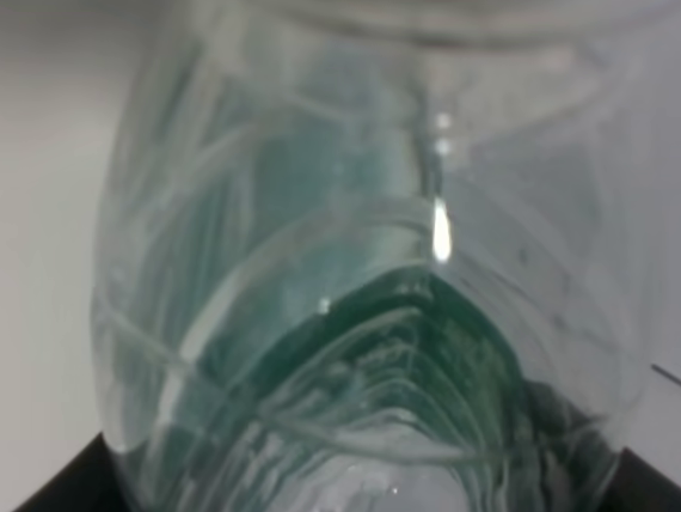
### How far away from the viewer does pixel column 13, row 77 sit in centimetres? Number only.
18.5

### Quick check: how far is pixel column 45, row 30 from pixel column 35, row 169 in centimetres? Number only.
3.6

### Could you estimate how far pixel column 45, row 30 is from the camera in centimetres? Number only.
18.6

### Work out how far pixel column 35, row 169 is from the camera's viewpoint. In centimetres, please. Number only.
19.2

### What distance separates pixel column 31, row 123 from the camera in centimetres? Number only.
18.9

